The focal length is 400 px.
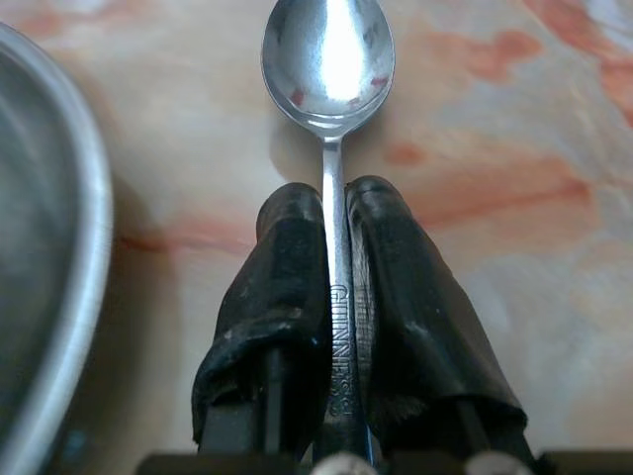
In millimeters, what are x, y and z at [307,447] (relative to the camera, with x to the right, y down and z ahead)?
(-1, 36, 66)

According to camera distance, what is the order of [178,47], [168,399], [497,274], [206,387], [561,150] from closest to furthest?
[206,387] < [168,399] < [497,274] < [561,150] < [178,47]

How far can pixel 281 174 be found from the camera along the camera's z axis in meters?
0.120

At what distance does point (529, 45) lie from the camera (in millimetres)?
165

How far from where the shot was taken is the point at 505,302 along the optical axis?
0.104 m

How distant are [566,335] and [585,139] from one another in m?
0.076

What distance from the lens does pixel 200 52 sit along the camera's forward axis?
0.152m

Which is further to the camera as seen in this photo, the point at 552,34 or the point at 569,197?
the point at 552,34

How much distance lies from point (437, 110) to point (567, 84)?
5.8cm

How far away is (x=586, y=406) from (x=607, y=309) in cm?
2.8

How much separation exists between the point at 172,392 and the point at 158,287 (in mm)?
27

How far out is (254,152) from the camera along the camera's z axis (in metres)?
0.125

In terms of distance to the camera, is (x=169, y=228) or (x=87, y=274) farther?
(x=169, y=228)

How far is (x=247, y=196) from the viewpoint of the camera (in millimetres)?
117

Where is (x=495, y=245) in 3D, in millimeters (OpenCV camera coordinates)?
(53, 4, 113)

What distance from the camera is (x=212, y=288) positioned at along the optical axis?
0.101 m

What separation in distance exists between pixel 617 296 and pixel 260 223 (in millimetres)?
98

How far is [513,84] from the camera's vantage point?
0.152 m

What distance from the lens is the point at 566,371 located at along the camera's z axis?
3.77 inches

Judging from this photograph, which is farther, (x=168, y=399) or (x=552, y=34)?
(x=552, y=34)

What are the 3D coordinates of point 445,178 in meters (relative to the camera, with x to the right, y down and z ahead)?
(0.042, -0.017, 0.124)

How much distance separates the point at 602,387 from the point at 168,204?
4.80 inches

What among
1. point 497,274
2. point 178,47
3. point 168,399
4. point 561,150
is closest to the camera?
point 168,399
